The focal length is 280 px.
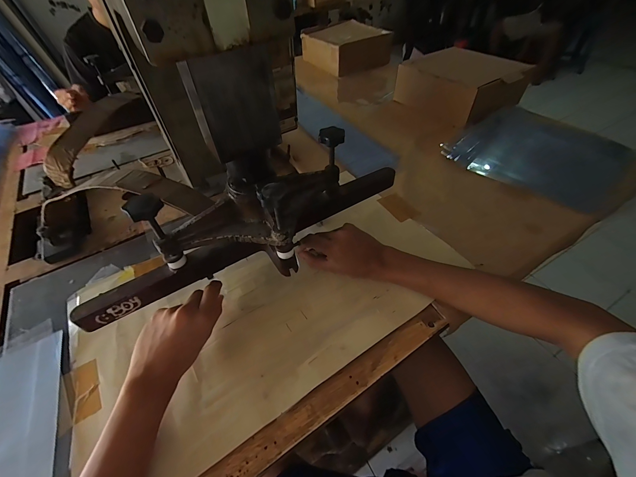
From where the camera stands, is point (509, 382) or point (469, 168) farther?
point (509, 382)

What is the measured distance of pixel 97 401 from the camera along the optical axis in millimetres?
333

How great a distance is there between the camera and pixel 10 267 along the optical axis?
0.479 meters

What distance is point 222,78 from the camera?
232 millimetres

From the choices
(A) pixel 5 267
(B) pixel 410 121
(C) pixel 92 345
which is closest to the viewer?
(C) pixel 92 345

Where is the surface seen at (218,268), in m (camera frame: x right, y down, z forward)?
(-0.140, 0.042, 0.389)

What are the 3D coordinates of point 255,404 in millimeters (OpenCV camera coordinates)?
(-72, 193, 322)

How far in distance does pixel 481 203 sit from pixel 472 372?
93.6 centimetres

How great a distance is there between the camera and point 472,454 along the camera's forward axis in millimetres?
441

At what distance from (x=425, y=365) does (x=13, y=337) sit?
0.616 m

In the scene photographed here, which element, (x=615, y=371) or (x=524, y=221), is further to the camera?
(x=524, y=221)

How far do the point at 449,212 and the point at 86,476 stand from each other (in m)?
0.598

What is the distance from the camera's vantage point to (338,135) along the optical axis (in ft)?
1.184

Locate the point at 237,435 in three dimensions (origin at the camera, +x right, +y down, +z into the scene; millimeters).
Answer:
(-88, 217, 305)

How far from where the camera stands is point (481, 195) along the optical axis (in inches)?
21.11

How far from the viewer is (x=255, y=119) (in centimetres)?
26.9

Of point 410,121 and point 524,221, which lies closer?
point 524,221

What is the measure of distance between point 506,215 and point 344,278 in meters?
0.333

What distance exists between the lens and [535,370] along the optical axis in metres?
1.029

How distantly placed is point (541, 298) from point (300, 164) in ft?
1.640

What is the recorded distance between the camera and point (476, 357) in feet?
3.763

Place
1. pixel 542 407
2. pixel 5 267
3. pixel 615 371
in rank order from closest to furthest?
pixel 615 371 → pixel 5 267 → pixel 542 407

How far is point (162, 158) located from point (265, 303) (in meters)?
0.522
